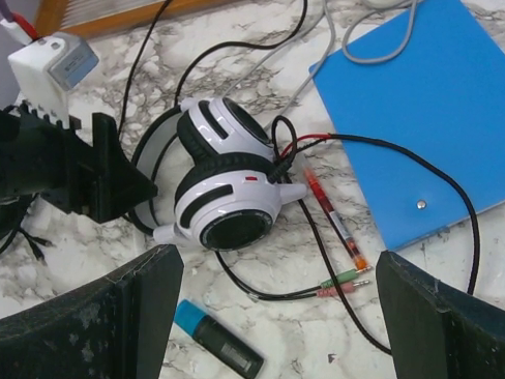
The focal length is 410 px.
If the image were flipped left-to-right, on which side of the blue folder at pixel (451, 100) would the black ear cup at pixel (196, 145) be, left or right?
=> Right
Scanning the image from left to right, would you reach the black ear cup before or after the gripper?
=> Before
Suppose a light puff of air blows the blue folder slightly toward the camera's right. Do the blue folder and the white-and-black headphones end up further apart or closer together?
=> Further apart
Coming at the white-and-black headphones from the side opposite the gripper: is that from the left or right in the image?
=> Left
